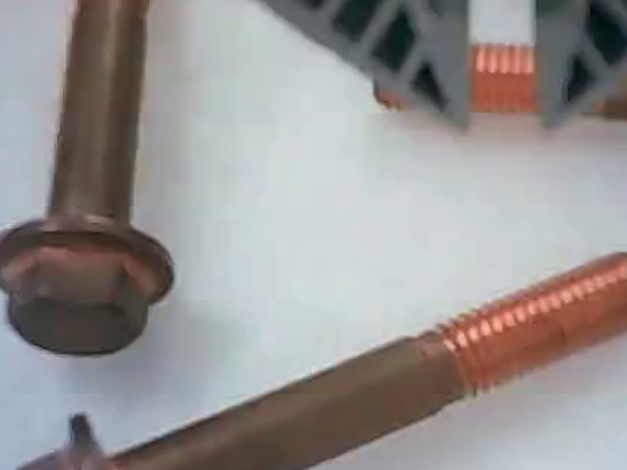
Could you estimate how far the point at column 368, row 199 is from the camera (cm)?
18.6 centimeters

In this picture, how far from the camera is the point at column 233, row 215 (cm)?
18.8 centimeters

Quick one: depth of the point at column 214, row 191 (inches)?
7.4 inches

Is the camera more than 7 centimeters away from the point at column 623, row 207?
yep

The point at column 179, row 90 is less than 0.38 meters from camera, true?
yep

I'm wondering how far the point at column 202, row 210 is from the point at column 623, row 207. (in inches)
4.5 inches

